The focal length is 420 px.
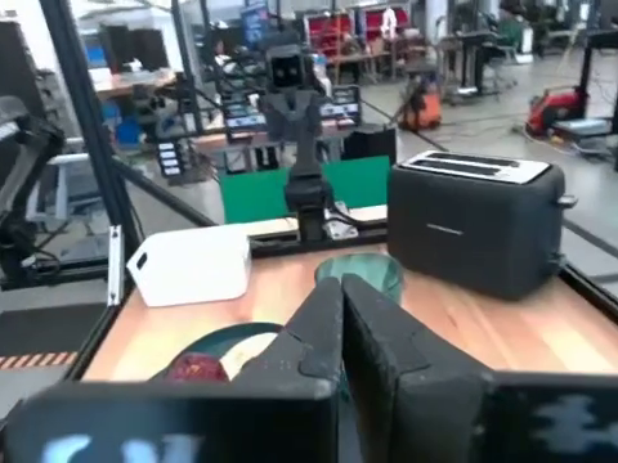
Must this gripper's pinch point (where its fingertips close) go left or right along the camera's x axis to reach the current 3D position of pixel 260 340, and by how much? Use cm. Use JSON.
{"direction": "left", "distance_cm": 7.1}

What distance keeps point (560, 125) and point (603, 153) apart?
665 millimetres

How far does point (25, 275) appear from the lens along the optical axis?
32.32 inches

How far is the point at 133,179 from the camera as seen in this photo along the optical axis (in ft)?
2.499

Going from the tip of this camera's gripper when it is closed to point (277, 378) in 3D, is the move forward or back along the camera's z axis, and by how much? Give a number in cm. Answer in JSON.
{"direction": "back", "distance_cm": 5.1}

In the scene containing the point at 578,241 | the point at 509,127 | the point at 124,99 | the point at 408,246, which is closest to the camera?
the point at 408,246

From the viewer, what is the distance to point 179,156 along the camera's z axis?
2.198m

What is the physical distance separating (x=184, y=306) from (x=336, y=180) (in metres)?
1.440

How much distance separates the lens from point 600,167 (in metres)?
3.423

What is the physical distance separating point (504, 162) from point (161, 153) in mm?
1911

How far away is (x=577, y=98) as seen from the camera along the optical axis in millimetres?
4171

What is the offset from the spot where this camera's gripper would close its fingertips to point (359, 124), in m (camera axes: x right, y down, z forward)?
(0.065, -0.170, 0.481)

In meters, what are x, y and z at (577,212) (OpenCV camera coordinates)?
(1.725, -0.121, 2.742)

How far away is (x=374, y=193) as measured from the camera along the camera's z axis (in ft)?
6.847

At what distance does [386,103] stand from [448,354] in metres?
5.553

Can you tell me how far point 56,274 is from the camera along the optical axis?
843mm

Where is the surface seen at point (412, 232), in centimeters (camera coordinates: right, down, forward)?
(16.5, 0.1, 67.8)

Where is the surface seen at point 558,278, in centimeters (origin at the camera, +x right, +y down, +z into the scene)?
(38.2, 7.2, 65.4)

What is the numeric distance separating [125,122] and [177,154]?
2.175 m

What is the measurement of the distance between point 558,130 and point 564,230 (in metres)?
2.044

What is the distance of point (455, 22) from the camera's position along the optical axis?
16.351 ft

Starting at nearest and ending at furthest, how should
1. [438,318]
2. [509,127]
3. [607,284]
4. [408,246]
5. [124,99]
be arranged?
[438,318] < [408,246] < [607,284] < [124,99] < [509,127]

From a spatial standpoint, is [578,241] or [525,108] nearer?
[578,241]

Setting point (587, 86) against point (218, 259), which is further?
point (587, 86)

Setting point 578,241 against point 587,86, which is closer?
point 578,241

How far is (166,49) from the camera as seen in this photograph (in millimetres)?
4308

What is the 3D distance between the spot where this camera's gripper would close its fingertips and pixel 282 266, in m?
0.689
